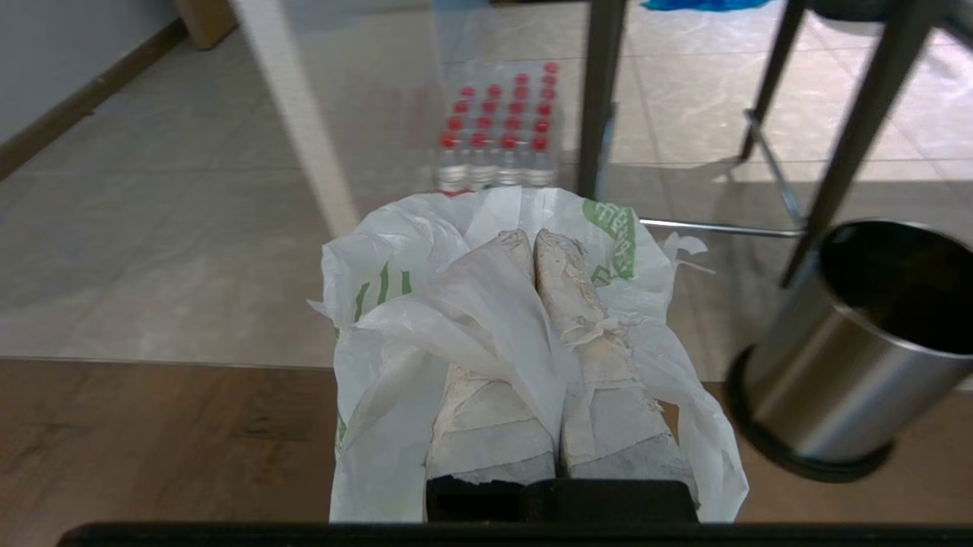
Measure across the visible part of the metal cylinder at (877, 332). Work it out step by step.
True size ≈ 32.7 cm
Opposite edges: (804, 457), (937, 233)
Size in the image = √((937 - 804)² + (457 - 233)²) = 261 px
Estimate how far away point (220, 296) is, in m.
1.008
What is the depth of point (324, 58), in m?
0.515
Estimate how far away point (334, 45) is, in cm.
53.8
